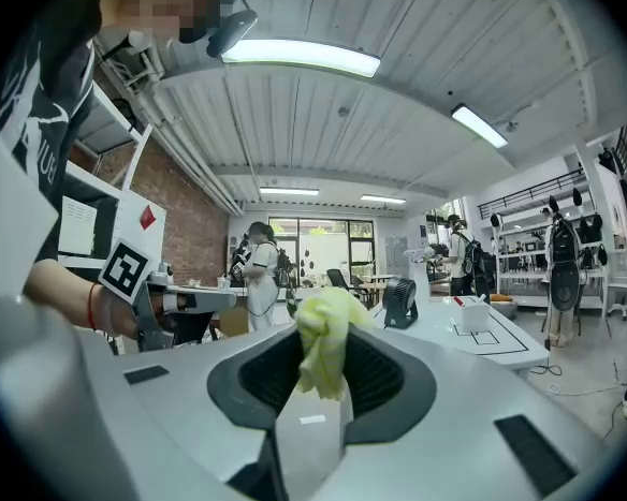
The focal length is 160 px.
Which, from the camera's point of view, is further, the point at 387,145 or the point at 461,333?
the point at 387,145

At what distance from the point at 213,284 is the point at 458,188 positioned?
642.7 centimetres

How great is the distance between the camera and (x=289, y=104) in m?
1.511

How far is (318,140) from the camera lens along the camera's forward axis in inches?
84.13

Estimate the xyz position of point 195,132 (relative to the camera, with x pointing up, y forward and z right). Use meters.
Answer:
(1.688, 1.751, -1.738)

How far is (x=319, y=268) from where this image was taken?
4.791 meters

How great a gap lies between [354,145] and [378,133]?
1.373ft

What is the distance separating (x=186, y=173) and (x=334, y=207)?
3.833 m

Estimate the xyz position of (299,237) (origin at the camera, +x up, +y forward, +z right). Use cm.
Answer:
(37.7, 475.3, -42.8)

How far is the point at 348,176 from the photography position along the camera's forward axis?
9.900 ft

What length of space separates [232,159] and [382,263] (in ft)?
15.426

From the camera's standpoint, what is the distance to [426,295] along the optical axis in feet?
2.467

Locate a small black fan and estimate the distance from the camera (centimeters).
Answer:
(403, 303), 51.3 centimeters

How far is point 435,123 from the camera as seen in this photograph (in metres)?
1.511

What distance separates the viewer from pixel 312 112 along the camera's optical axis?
163.0cm

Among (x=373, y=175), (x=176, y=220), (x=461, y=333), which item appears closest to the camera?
(x=461, y=333)

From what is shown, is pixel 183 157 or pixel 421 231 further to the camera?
pixel 421 231

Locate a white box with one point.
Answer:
(476, 313)

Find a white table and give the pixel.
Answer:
(481,345)

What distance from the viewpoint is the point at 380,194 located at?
393.8 cm
